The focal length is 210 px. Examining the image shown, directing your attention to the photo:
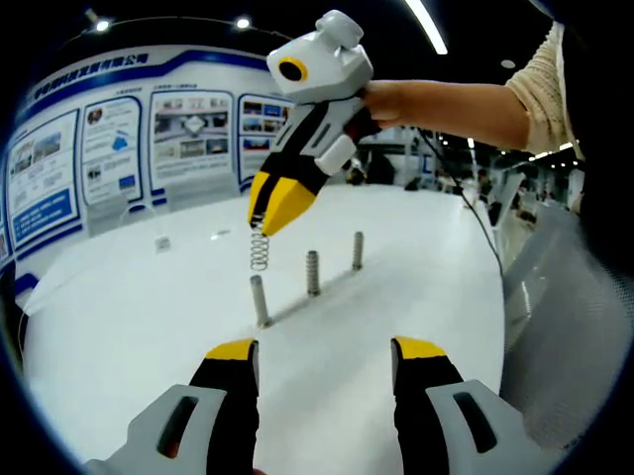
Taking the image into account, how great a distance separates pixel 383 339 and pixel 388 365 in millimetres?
33

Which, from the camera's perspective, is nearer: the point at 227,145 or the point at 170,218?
the point at 170,218

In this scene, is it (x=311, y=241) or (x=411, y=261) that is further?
(x=311, y=241)

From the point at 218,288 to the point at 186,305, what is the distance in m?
0.055

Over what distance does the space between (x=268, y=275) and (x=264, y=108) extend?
2.494 m

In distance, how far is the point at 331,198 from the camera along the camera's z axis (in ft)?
3.194

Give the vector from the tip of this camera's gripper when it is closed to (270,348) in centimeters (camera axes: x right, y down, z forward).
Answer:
(-5.1, 4.2, 6.2)

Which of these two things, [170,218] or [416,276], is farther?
[170,218]

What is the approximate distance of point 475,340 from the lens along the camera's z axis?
0.162 m

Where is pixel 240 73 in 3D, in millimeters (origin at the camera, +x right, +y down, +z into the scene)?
(-915, -1929, 1676)

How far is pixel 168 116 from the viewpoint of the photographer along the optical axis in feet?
4.426

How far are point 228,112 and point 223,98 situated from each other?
0.183m

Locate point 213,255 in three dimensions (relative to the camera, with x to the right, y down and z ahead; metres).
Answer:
(-0.209, 0.025, 0.372)

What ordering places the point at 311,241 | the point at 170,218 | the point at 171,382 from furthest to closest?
the point at 170,218, the point at 311,241, the point at 171,382

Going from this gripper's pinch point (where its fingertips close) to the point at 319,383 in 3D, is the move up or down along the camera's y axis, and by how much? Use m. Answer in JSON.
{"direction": "down", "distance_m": 0.055}

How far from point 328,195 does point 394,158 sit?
5.186 feet

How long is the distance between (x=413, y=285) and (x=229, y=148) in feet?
7.482

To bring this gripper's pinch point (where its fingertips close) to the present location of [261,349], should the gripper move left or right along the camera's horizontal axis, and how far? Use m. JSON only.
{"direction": "left", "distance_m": 0.060}

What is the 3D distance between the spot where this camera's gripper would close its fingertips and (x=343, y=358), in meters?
0.071

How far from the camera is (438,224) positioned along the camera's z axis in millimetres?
581

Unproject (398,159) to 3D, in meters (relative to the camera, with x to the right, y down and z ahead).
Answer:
(0.902, -0.963, 2.176)

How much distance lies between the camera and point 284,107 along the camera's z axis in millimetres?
2258

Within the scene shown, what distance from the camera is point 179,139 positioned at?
151.9 centimetres

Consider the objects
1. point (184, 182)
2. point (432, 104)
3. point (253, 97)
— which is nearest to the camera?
point (432, 104)

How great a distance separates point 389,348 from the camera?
6.86 inches

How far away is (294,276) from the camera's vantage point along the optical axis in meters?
0.306

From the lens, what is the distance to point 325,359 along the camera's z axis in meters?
0.167
